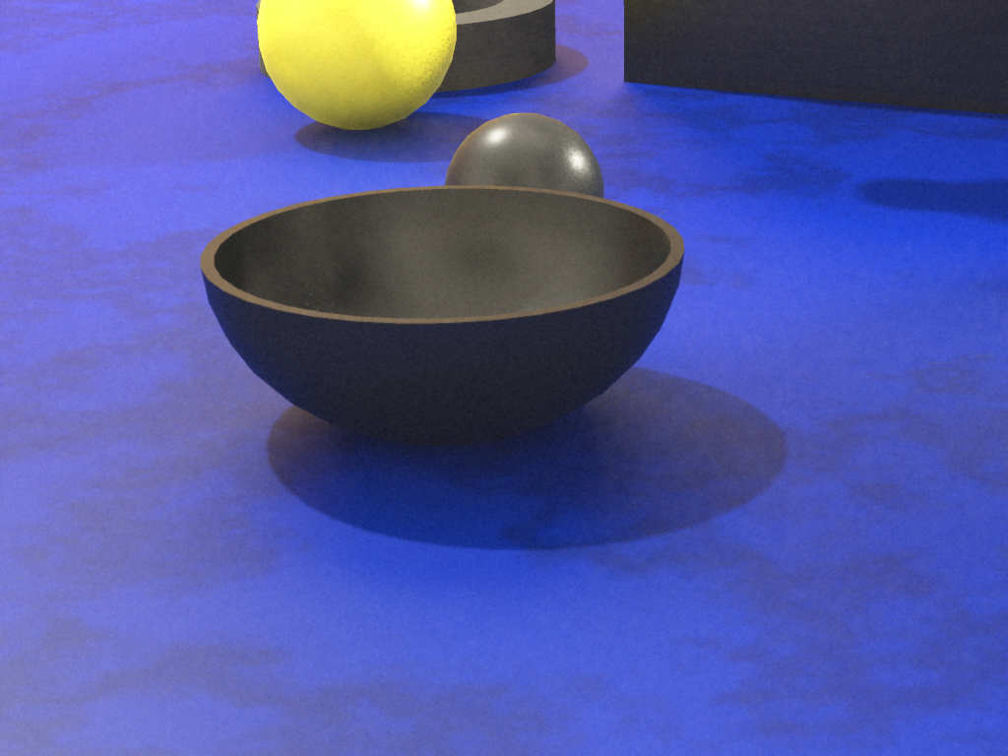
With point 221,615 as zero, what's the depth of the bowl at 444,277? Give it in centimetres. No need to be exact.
13
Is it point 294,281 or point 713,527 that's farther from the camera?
point 294,281
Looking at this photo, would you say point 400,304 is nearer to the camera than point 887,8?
Yes
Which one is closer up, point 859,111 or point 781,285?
point 781,285
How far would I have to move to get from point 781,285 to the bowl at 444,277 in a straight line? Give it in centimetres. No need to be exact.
10
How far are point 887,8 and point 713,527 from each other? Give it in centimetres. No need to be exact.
38
